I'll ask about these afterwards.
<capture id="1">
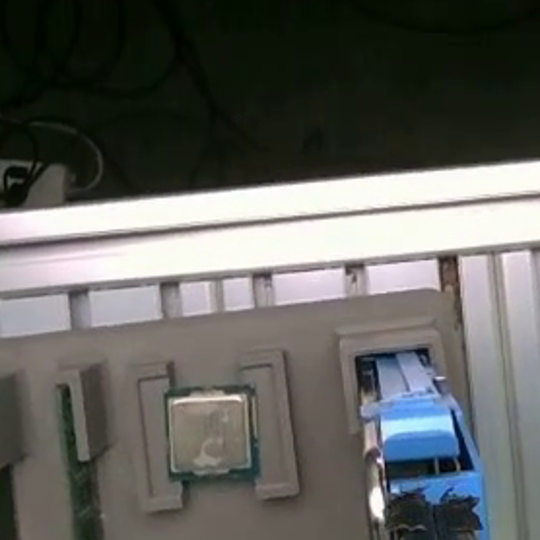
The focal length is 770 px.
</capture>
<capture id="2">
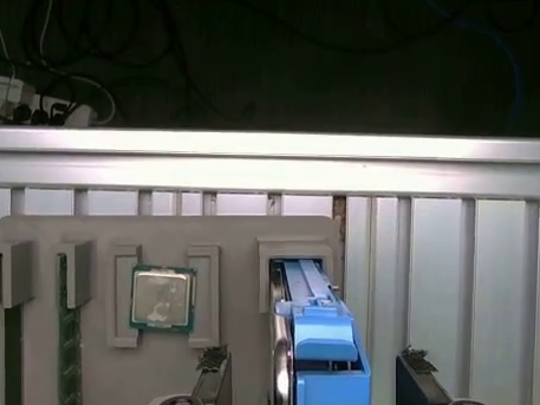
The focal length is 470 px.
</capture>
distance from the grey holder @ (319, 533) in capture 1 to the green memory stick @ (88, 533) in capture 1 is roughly 3.6 inches
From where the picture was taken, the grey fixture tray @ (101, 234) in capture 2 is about 10.9 inches away.
